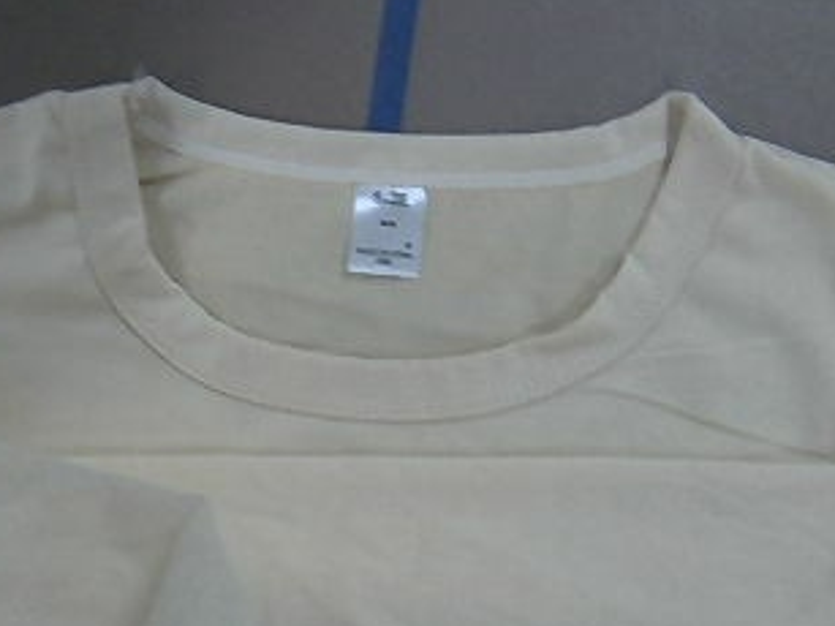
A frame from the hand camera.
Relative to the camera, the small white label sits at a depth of 36 cm.
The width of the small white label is 2 cm.
